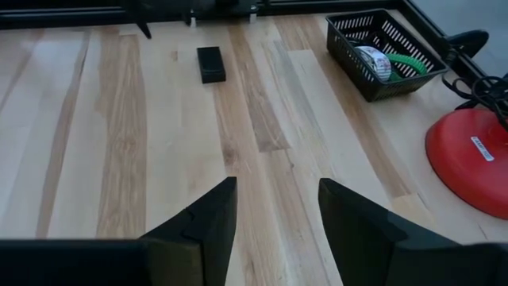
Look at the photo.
Q: In a swap of the green cylinder at 408,63 and the small black block at 211,63, is the small black block at 211,63's trip across the image toward the right or left?
A: left
B: right
A: B
Q: Which side of the silvery tape roll, right or left in the image, would need padding to protect it from a sideways knock against the small black block at 211,63?
A: right
B: left
A: B
Q: If the gripper moves left in the camera's view, relative to the green cylinder at 408,63 is it heading away from it or toward it?
A: away from it
B: toward it
A: A
